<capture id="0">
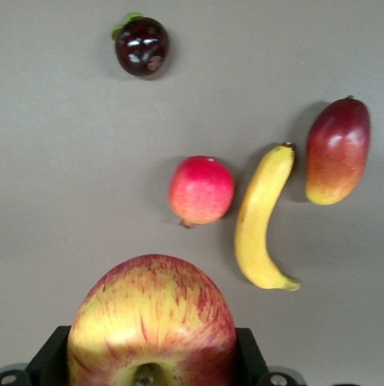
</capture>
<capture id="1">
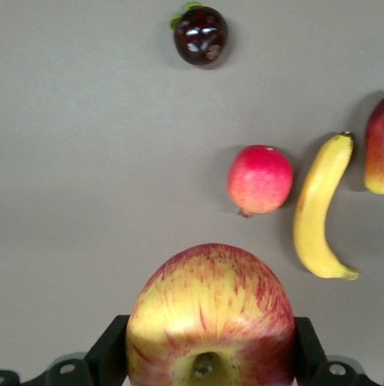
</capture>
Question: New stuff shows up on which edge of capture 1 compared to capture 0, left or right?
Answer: left

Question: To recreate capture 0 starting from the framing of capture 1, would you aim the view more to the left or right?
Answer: right

